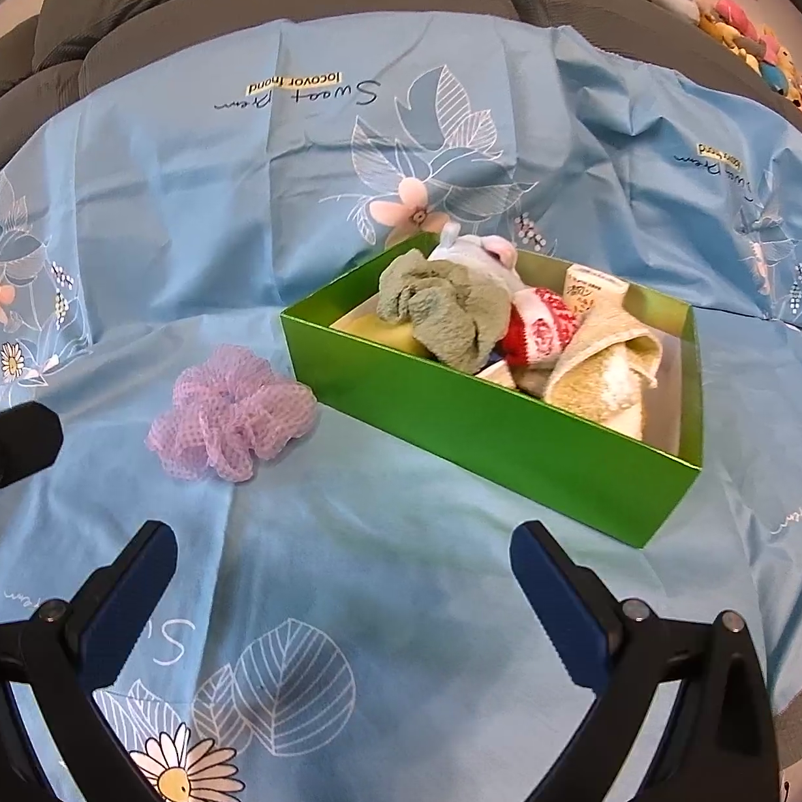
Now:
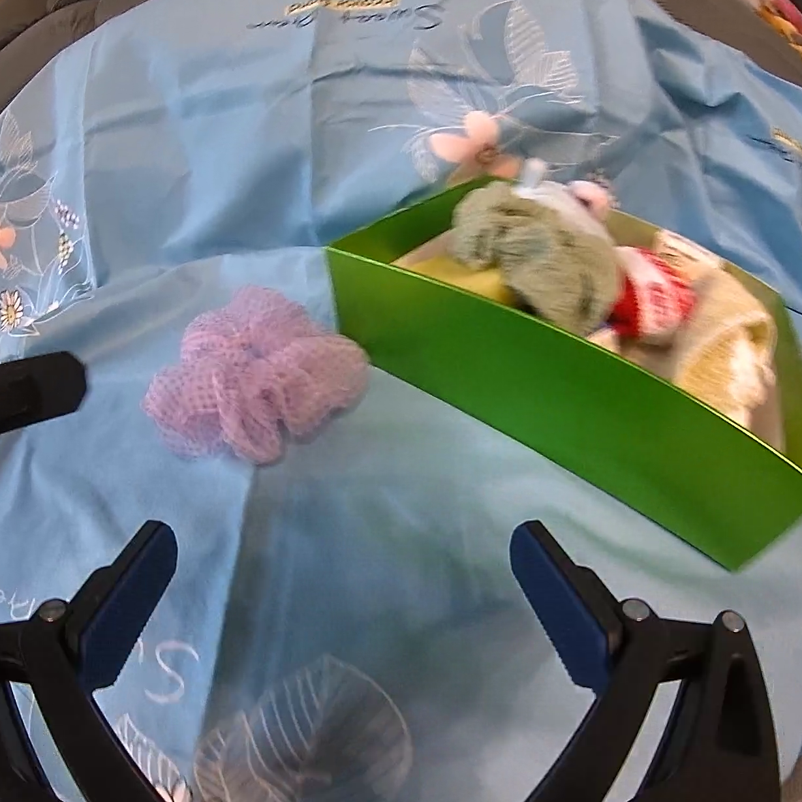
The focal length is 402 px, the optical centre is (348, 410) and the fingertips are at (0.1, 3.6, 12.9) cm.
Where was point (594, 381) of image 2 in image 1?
[483, 405]
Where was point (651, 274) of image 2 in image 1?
[540, 311]
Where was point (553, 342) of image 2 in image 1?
[446, 378]
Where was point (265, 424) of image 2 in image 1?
[240, 452]
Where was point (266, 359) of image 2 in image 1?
[239, 403]
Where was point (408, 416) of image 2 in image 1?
[349, 441]
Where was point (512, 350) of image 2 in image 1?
[419, 386]
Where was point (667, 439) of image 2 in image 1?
[546, 443]
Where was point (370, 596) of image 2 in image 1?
[322, 574]
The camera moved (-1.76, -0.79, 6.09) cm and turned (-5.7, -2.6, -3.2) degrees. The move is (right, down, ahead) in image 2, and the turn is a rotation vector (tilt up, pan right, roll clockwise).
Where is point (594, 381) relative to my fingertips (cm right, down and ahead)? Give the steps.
In image 1: (483, 405)
Lens distortion: too large to triangulate
Depth by eye ≈ 13.3 cm
Right of the camera ≈ 9.4 cm
Down from the camera ≈ -1.1 cm
Offset = (right, down, depth) - fingertips = (9.4, -1.1, 13.3) - (0.1, 3.6, 12.9) = (9.3, -4.7, 0.4) cm
Between the fingers? no
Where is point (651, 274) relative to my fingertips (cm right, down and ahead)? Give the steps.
In image 1: (540, 311)
Lens distortion: too large to triangulate
Depth by eye ≈ 14.0 cm
Right of the camera ≈ 14.2 cm
Down from the camera ≈ -6.4 cm
Offset = (right, down, depth) - fingertips = (14.2, -6.4, 14.0) - (0.1, 3.6, 12.9) = (14.1, -10.0, 1.1) cm
Between the fingers? no
